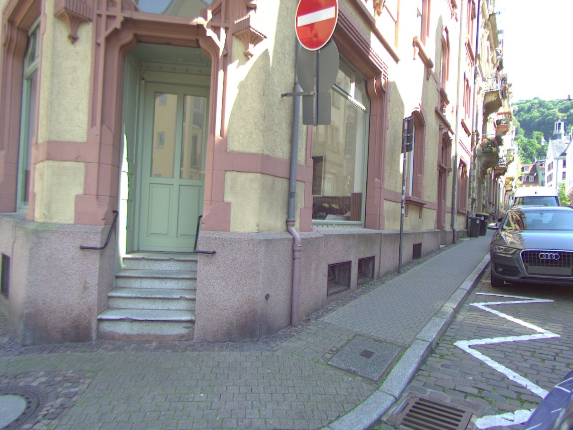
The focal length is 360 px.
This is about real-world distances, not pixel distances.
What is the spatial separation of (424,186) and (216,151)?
299 inches

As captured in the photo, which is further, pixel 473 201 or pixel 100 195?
pixel 473 201

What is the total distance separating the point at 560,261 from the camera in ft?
19.9

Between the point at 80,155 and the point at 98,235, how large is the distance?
83 cm

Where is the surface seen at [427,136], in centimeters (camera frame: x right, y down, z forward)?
(393, -212, 999)

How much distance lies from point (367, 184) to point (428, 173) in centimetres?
399

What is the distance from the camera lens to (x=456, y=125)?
13.8 m

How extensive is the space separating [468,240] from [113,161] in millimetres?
14290

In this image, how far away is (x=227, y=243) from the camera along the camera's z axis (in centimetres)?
371

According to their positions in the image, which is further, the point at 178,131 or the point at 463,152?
the point at 463,152

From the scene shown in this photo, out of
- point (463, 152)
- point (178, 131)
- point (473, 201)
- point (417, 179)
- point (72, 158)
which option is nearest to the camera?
point (72, 158)

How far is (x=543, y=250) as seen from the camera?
20.3ft

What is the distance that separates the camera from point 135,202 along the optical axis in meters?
4.55

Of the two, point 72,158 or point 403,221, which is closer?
point 72,158

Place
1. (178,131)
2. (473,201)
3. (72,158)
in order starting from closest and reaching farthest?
1. (72,158)
2. (178,131)
3. (473,201)

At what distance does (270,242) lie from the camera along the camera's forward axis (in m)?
3.86

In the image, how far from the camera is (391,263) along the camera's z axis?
7.39 m

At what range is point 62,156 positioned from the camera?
11.9 feet

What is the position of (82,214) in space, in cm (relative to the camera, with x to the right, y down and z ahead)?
(-212, -1, 366)

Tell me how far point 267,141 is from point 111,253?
2.07 meters

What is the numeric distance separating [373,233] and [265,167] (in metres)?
3.21

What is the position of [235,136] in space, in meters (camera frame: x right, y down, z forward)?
(-0.56, -0.83, 3.88)

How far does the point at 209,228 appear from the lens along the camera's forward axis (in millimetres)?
3783
